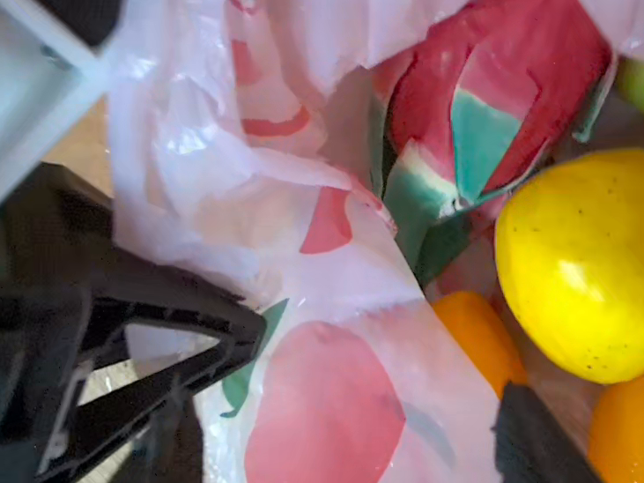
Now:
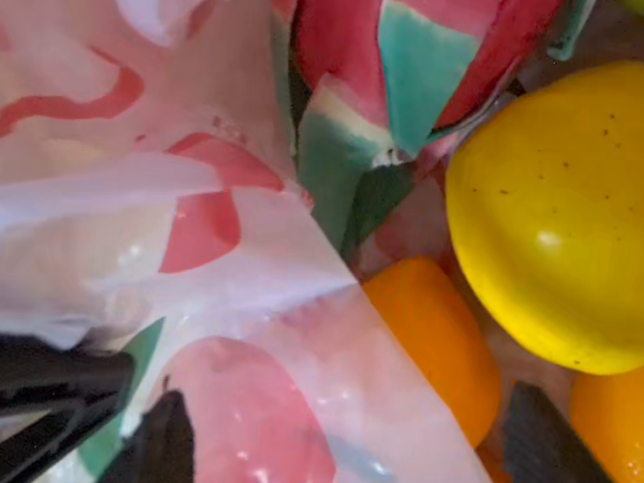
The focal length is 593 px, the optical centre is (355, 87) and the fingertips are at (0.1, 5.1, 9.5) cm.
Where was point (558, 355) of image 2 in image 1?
[574, 361]
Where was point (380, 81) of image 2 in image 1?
[450, 145]
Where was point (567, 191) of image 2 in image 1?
[580, 230]
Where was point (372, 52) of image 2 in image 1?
[445, 123]
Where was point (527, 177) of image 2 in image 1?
[552, 219]
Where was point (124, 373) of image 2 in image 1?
[259, 330]
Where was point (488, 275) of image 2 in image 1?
[522, 294]
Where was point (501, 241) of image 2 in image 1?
[532, 266]
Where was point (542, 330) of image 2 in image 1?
[564, 336]
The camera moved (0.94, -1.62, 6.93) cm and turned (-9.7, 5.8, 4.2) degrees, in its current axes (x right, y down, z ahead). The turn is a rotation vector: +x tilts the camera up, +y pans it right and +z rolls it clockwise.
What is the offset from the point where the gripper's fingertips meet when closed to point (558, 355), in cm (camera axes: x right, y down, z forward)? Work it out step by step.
Match in image 1: (574, 361)
Lens distortion: small
With the camera's turn undone = (574, 361) rotated by (9.7, -5.8, -4.2) degrees = (512, 228)
Disparity in y = 228 - 355 = -127 px
Pixels from centre = 228 - 87 = 141 px
Depth = (focal length * move down - pixels from centre * move ahead) / disparity = (593 * (-1.62) - 141 * 6.93) / (-127) = (-960.66 - 977.13) / (-127) = -1937.79 / (-127) = 15.3 cm
Right of the camera ~ 5.2 cm
Down from the camera ~ 6.5 cm
Offset = (right, down, depth) - fingertips = (5.2, 6.5, 15.3) - (0.1, 5.1, 9.5) = (5.1, 1.4, 5.8) cm
Between the fingers? no
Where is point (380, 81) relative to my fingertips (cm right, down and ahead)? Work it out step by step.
Match in image 1: (450, 145)
Lens distortion: small, but non-square pixels can throw off triangulation
Depth ~ 15.3 cm
Right of the camera = (x - centre x) * depth / focal length = (380 - 355) * 15.3 / 593 = 0.6 cm
Down from the camera = (y - centre y) * depth / focal length = (81 - 87) * 15.3 / 593 = -0.2 cm
Offset = (right, down, depth) - fingertips = (0.6, -0.2, 15.3) - (0.1, 5.1, 9.5) = (0.5, -5.3, 5.8) cm
Between the fingers? no
